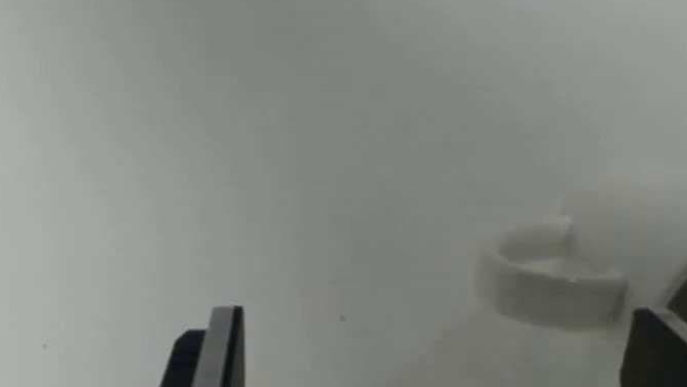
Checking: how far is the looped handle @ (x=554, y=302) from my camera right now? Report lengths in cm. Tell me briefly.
29.6 centimetres.

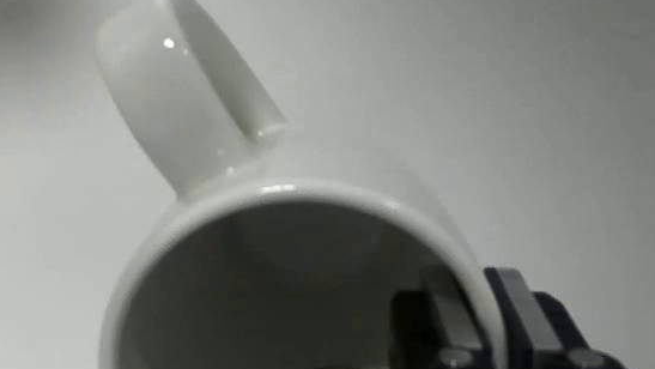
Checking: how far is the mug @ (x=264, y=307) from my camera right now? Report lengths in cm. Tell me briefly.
21.8 centimetres.

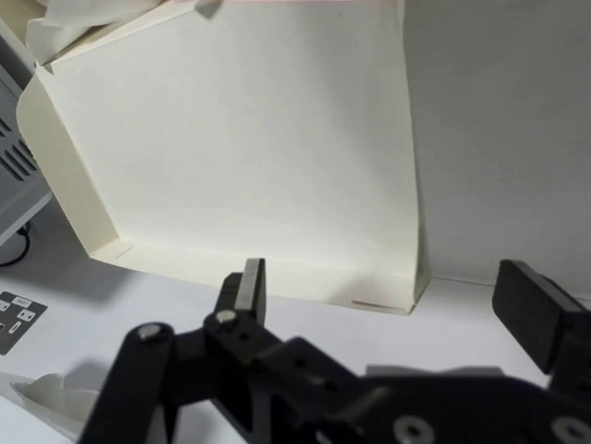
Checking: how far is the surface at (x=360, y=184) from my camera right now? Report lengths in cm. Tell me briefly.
21.3 centimetres.

